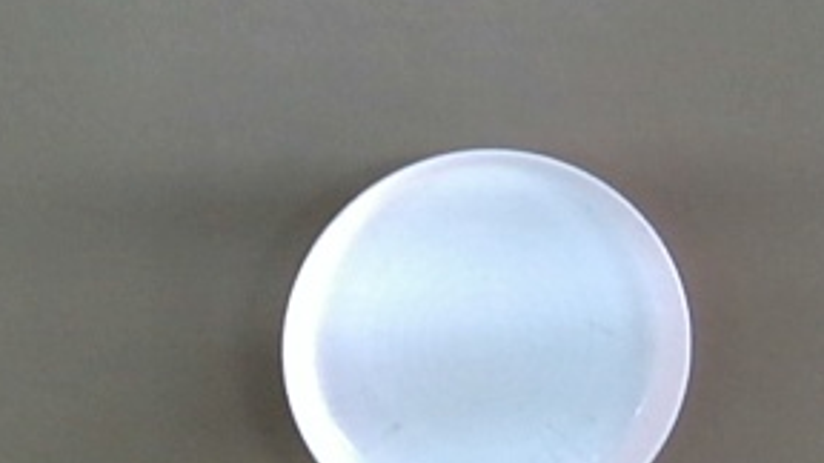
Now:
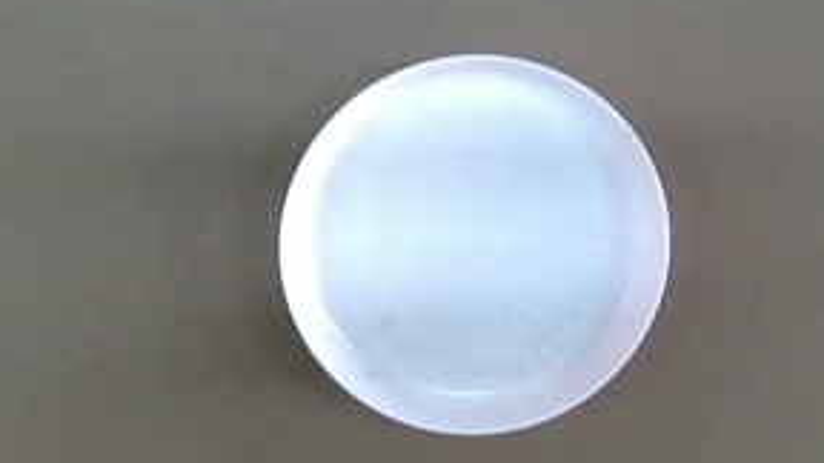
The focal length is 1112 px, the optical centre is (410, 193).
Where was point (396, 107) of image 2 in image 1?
[402, 204]
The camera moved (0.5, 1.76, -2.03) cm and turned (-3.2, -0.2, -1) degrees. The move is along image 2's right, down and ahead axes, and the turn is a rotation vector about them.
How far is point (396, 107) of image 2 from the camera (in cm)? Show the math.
Match in image 1: (402, 204)
Lens distortion: small
Corrected for the turn = (402, 204) rotated by (3.2, 0.2, 1) degrees = (406, 142)
Shift in y = 142 - 107 = 35 px
Pixels from centre = 142 - 193 = -51 px
Depth = (focal length · move down - pixels from centre · move ahead) / shift = (1112 · 1.76 - (-51) · (-2.03)) / 35 = (1957.12 - 103.53) / 35 = 1853.59 / 35 = 53.0 cm
